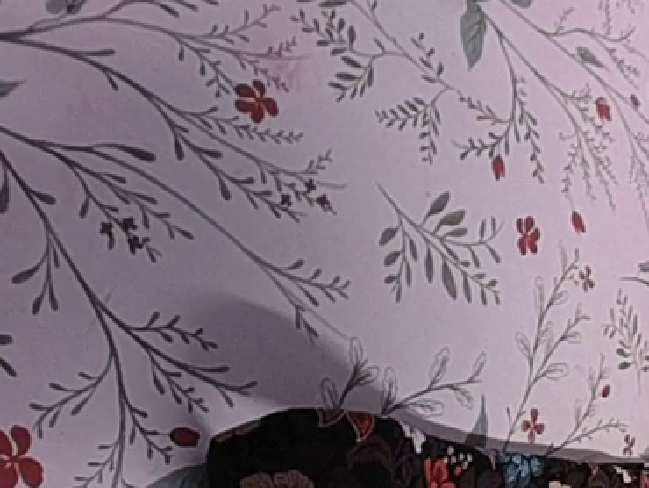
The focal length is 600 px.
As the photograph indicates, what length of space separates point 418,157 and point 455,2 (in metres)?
0.080

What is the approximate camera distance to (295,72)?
19.3cm

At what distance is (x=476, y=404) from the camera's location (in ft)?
0.700

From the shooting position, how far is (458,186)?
0.735ft

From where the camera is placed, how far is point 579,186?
0.877 ft

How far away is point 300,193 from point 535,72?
14.6 cm

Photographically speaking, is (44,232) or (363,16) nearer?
(44,232)

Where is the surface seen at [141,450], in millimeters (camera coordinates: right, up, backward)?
(-50, -55, -150)

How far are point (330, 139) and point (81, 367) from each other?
0.348 feet

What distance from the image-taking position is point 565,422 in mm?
240

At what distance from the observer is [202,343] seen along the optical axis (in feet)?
0.538

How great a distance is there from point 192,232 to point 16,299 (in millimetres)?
53

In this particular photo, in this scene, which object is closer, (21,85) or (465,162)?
(21,85)

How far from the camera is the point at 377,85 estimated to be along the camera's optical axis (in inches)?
8.27

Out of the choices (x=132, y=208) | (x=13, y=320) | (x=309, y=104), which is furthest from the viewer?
(x=309, y=104)

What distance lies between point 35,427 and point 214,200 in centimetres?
8.1

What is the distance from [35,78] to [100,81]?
1.9 cm

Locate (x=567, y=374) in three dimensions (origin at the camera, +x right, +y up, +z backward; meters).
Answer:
(0.107, -0.057, -0.244)

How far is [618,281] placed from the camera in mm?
275

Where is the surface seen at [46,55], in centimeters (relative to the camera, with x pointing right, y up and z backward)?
(-7.8, 5.4, -15.1)

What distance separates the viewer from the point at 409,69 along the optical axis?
8.65 inches

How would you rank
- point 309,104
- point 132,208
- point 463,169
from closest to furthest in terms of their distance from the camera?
point 132,208 < point 309,104 < point 463,169

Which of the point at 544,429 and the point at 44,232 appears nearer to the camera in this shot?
the point at 44,232
